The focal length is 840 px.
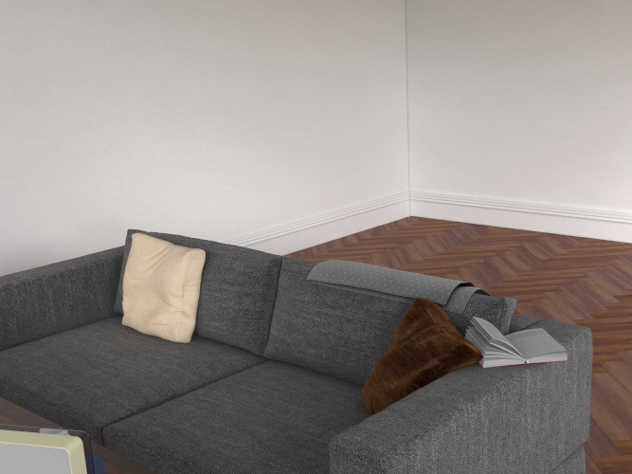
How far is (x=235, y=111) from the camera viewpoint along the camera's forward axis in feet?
20.7

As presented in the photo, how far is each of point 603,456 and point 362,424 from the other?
152 centimetres

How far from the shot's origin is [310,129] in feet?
22.8

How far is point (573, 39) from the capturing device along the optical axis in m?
6.69

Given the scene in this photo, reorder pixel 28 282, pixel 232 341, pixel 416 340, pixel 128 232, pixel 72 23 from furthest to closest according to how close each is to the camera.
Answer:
pixel 72 23 > pixel 128 232 > pixel 28 282 > pixel 232 341 > pixel 416 340

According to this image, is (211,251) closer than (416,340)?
No

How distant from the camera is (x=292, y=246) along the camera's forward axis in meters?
6.93

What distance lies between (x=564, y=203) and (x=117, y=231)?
3670 mm

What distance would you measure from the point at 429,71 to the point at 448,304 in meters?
4.99

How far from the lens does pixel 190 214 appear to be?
6.12m

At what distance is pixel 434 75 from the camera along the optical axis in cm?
763

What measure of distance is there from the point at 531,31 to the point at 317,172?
6.84ft

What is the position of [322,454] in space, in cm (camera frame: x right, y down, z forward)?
(2, 70, 268)

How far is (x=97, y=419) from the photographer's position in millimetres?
3096

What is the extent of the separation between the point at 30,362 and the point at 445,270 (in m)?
3.34

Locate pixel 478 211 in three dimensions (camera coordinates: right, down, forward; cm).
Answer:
(147, -22, 757)

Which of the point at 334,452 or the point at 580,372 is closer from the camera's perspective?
the point at 334,452

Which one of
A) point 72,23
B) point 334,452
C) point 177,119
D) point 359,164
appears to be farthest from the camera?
point 359,164

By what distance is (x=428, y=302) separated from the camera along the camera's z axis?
299 centimetres

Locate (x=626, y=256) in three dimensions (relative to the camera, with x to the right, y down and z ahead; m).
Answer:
(2.34, 0.15, 6.28)

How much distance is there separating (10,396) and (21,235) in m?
1.89

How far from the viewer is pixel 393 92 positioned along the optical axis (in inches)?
304

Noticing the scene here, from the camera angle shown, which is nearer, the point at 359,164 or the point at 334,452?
the point at 334,452
